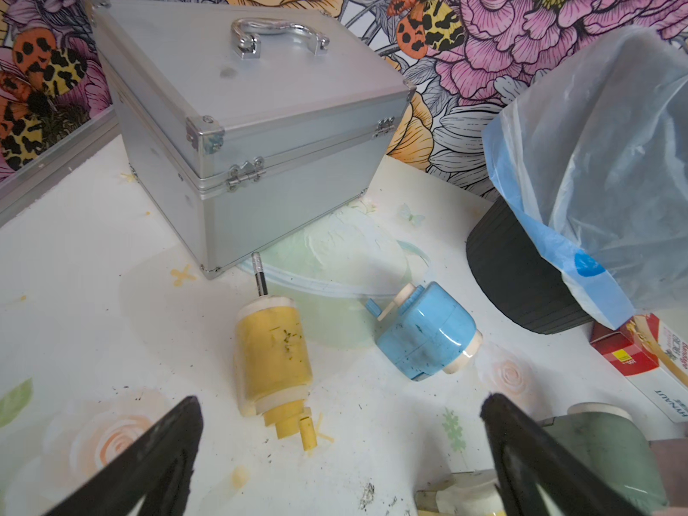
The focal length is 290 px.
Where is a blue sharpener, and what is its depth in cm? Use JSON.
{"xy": [424, 333], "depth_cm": 25.5}
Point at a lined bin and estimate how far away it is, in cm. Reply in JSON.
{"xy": [636, 156], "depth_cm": 23.4}
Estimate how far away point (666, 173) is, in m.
0.223
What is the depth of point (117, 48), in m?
0.205
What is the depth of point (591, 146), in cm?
25.7
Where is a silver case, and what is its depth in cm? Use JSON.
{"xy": [247, 134], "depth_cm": 19.5}
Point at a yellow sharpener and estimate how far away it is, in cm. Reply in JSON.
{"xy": [271, 352], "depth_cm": 18.8}
